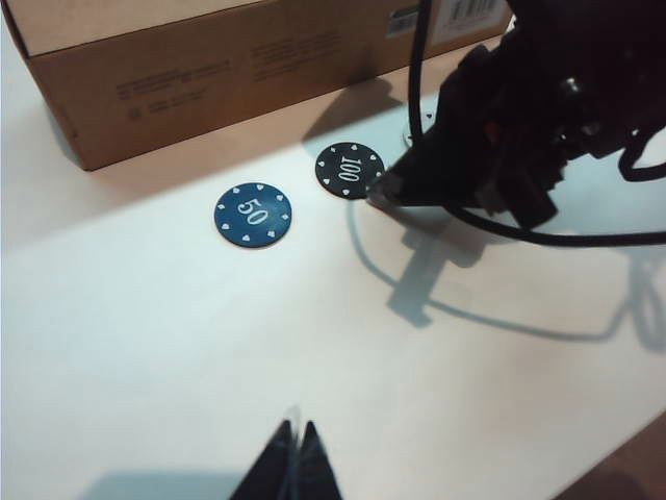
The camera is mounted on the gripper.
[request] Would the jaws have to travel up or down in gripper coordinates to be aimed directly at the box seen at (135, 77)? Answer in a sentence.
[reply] For pointing at the box seen at (135, 77), the required vertical shift in the gripper frame is up.
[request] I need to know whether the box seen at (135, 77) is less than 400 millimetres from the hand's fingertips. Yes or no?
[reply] Yes
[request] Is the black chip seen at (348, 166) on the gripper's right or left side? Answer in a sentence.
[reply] To grasp the black chip seen at (348, 166), the jaws have to slide right.
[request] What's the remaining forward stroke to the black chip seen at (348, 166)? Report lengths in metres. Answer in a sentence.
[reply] In the pointing direction, the distance still to close between the jaws and the black chip seen at (348, 166) is 0.189 metres.
